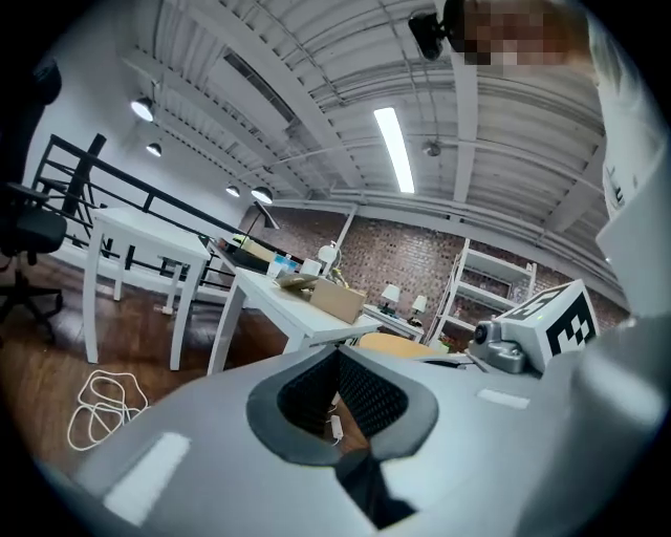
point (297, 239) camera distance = 13.2 ft
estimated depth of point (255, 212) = 17.8 ft
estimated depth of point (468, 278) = 6.4 ft
